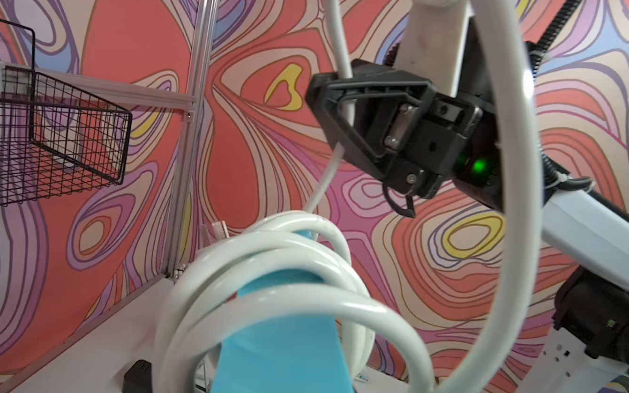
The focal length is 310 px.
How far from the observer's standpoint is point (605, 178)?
2.228ft

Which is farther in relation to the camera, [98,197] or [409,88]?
[98,197]

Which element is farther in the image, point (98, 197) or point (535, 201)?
point (98, 197)

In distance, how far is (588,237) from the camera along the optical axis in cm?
36.1

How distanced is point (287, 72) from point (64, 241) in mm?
561

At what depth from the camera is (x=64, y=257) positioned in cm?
52.7

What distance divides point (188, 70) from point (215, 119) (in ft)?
0.40

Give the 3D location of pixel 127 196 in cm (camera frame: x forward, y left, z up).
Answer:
(65.1, 41.5, 0.1)

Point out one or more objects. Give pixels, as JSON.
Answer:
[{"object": "strip", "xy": [278, 383]}]

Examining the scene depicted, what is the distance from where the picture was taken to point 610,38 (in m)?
0.64

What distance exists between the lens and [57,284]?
0.52 meters

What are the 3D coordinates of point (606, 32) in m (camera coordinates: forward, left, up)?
(0.641, -0.503, 0.265)

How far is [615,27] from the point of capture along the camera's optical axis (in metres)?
0.64

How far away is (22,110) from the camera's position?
0.39 meters

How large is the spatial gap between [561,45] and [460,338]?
597 millimetres

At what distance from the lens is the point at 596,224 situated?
358mm

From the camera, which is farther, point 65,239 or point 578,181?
point 65,239

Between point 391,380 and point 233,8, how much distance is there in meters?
0.89
